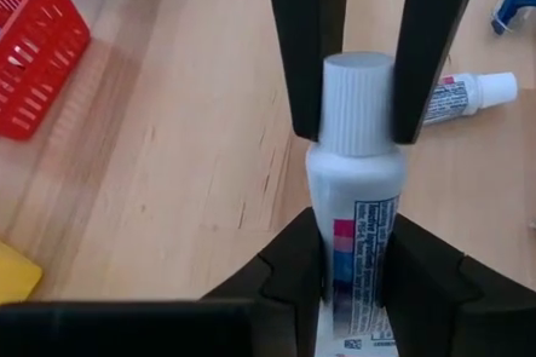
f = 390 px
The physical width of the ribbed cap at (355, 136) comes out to 13 mm.
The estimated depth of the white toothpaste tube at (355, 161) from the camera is 79 mm.
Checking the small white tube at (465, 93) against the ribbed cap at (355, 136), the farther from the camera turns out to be the small white tube.
